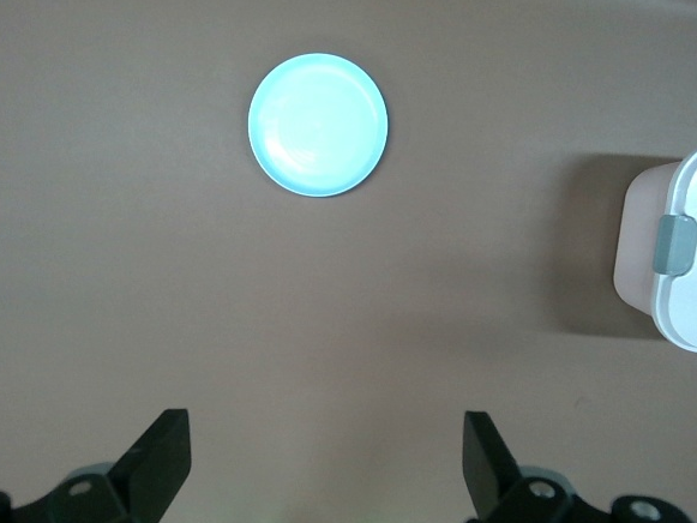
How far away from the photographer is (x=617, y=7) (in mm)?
606

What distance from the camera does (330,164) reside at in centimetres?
63.4

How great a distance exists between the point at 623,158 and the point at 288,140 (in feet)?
1.513

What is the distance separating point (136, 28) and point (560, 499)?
28.14 inches

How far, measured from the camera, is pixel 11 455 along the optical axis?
707 mm

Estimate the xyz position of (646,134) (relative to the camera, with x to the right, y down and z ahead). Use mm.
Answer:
(409, -174, 628)

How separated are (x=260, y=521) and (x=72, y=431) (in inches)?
12.46

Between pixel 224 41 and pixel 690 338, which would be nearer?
pixel 690 338

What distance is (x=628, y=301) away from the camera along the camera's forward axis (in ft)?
2.056

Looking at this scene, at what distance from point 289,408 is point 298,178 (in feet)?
1.104

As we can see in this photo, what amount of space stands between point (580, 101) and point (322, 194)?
373mm

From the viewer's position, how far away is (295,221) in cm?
65.2

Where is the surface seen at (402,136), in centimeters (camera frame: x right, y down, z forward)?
(7.4, -17.1, 63.3)

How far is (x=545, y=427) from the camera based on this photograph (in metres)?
0.688

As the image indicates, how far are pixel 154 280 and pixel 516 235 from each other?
51.8 centimetres

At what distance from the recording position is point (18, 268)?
0.667 meters

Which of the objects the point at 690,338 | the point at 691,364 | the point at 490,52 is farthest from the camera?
the point at 691,364

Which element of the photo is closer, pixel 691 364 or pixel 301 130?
pixel 301 130

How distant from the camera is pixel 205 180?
0.646 metres

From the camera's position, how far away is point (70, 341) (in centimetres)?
68.1

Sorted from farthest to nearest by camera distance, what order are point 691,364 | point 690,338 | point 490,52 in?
point 691,364
point 490,52
point 690,338

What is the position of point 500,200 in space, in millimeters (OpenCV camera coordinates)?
(212, -84, 644)

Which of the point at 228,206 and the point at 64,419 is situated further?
the point at 64,419
